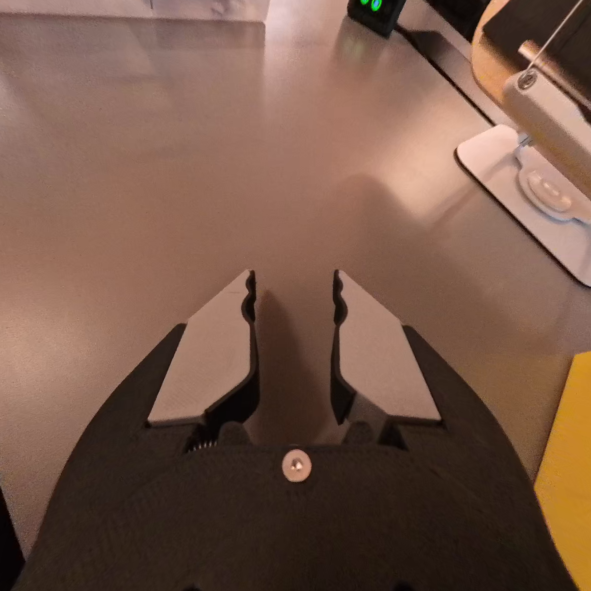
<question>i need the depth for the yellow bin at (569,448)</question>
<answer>17.0cm</answer>
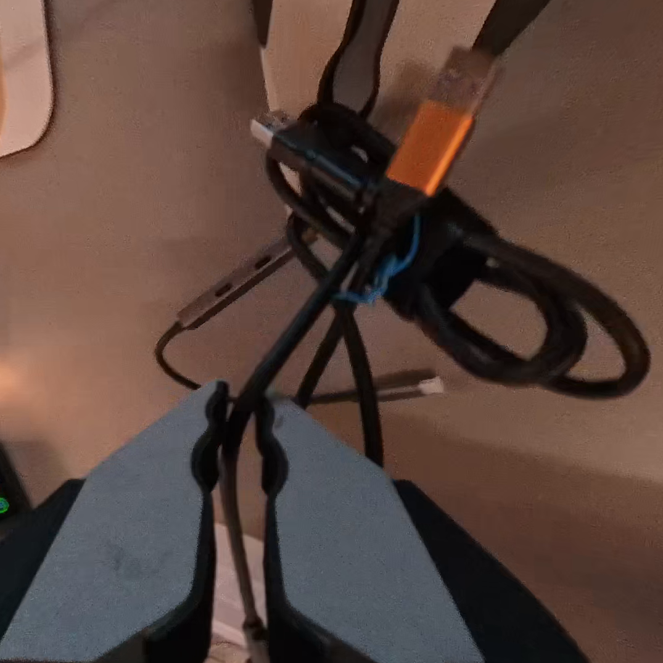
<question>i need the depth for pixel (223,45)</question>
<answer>29.8cm</answer>
